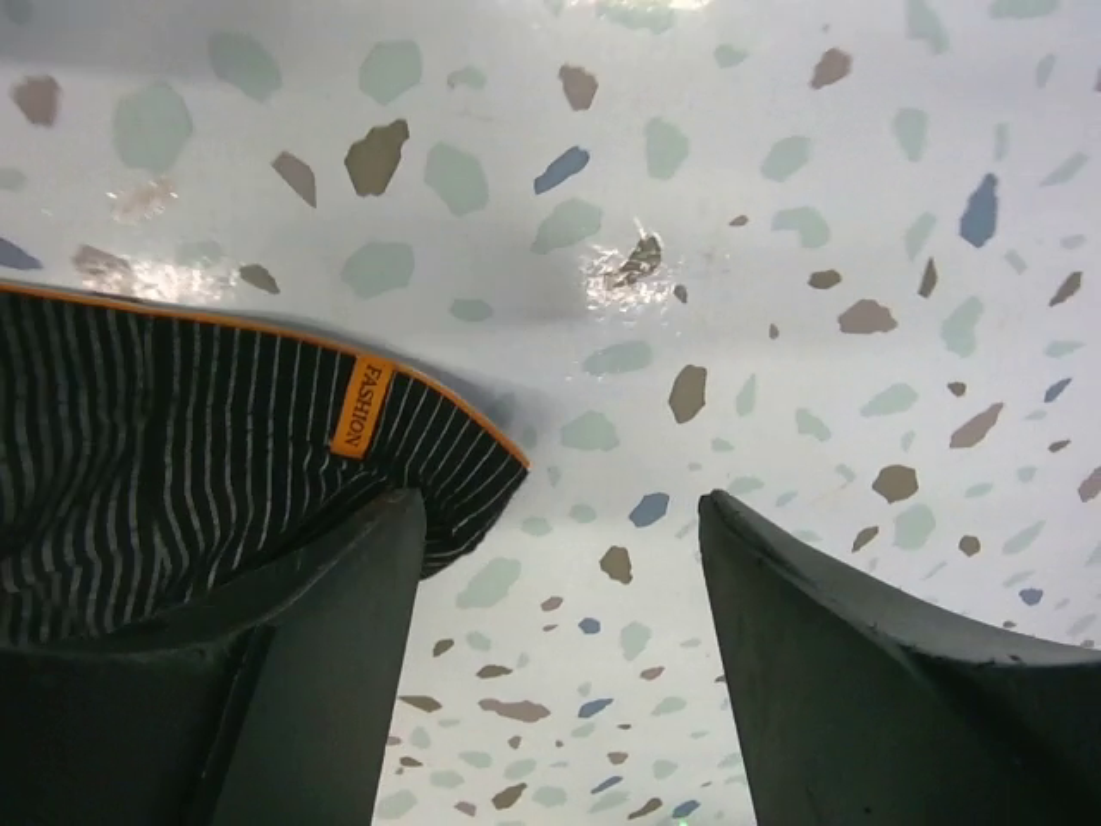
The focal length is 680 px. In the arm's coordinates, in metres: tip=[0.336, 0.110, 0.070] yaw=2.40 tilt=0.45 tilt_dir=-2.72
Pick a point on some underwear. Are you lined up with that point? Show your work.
Underwear: at (181, 446)
Where the gripper would land: (521, 392)
Error right in the picture ≈ -0.094 m
Error up in the picture ≈ -0.004 m
Picture right, in the arm's axes = (cos(yaw), sin(yaw)) = (cos(2.40), sin(2.40)) = (-0.737, 0.675)
Picture up, in the arm's axes = (-sin(yaw), cos(yaw)) = (-0.675, -0.737)
Move = error right × picture right + error up × picture up = -0.094 × (-0.737, 0.675) + (-0.004) × (-0.675, -0.737) = (0.072, -0.061) m
Target = tip + move = (0.336, 0.110) + (0.072, -0.061) = (0.408, 0.049) m
Distance to move = √(0.072² + (-0.061)²) = 0.094 m
Lined up (within 0.02 m)? 0.094 ≥ 0.02, so no
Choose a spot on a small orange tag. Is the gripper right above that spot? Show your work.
Small orange tag: at (372, 374)
Where the gripper would land: (521, 392)
Error right in the picture ≈ -0.042 m
Error up in the picture ≈ 0.012 m
Picture right, in the arm's axes = (cos(yaw), sin(yaw)) = (cos(2.40), sin(2.40)) = (-0.737, 0.675)
Picture up, in the arm's axes = (-sin(yaw), cos(yaw)) = (-0.675, -0.737)
Move = error right × picture right + error up × picture up = -0.042 × (-0.737, 0.675) + 0.012 × (-0.675, -0.737) = (0.023, -0.037) m
Target = tip + move = (0.336, 0.110) + (0.023, -0.037) = (0.359, 0.073) m
Distance to move = √(0.023² + (-0.037)²) = 0.044 m
Lined up (within 0.02 m)? 0.044 ≥ 0.02, so no
